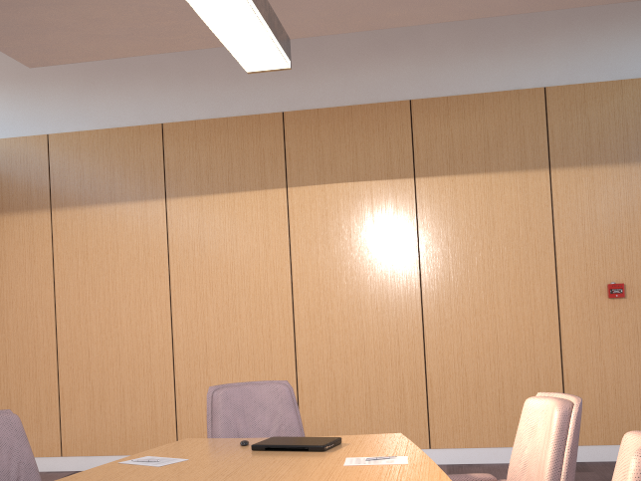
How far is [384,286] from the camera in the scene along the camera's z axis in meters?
7.42

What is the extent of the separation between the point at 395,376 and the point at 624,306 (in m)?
1.90

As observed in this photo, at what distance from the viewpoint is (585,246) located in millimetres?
7228

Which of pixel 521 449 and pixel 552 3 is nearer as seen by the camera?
pixel 521 449

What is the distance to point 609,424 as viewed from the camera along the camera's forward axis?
280 inches

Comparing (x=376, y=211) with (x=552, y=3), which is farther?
(x=376, y=211)

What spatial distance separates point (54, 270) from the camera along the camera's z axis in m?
7.84

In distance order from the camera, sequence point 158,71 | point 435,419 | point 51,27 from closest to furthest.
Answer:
point 51,27
point 435,419
point 158,71

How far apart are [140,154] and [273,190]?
1.25 m

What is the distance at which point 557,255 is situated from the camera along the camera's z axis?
725cm

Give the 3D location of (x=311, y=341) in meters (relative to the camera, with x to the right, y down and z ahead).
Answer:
(-0.08, 0.86, 7.48)

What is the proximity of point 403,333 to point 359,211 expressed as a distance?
108cm

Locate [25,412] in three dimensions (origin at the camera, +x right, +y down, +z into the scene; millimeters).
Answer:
(-2666, 1554, 7786)

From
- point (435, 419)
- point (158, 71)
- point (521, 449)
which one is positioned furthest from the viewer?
point (158, 71)

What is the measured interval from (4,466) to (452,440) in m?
4.41

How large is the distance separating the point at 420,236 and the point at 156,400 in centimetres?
269

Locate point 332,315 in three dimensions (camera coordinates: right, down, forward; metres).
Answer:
(0.10, 0.63, 7.47)

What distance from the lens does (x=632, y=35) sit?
288 inches

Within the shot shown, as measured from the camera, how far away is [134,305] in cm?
771

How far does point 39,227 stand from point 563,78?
15.4ft

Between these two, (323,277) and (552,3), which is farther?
(323,277)

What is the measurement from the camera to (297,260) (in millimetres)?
7542

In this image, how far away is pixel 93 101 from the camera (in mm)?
7910
